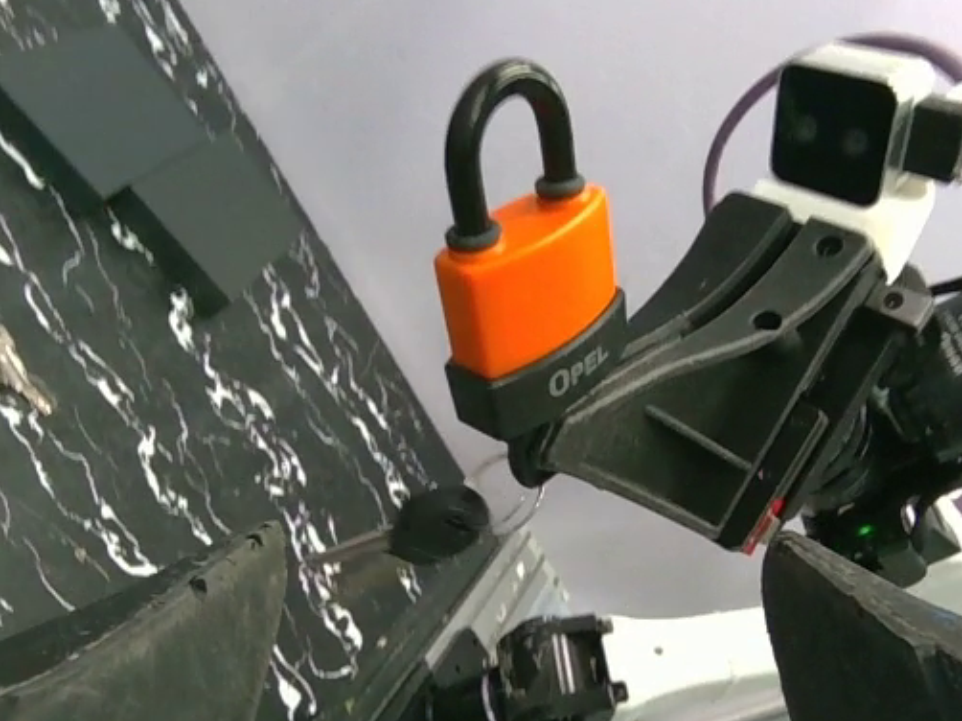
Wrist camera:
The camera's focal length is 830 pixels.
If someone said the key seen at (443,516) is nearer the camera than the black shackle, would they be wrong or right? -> Wrong
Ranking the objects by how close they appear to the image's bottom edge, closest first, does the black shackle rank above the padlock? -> No
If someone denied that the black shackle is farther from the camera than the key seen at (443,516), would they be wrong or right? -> Right
